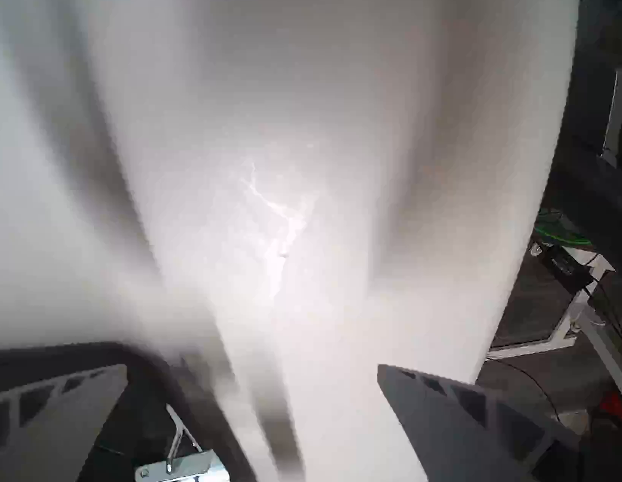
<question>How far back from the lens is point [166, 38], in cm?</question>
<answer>10</answer>
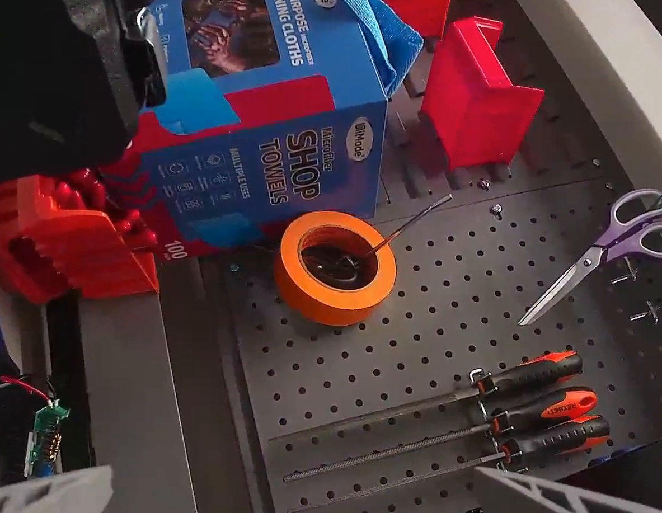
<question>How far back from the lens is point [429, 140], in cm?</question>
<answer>67</answer>
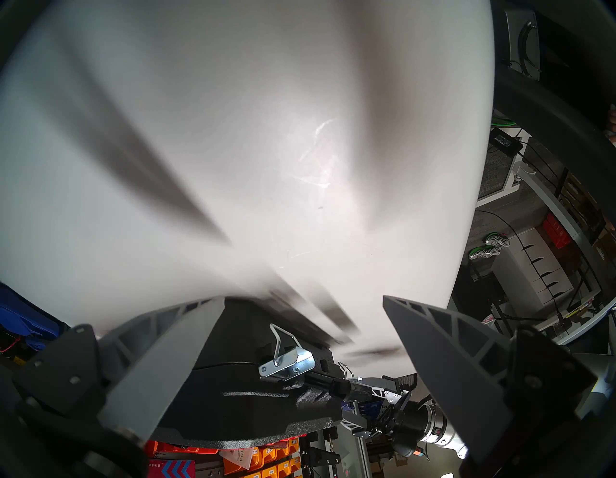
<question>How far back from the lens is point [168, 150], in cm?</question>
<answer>9</answer>
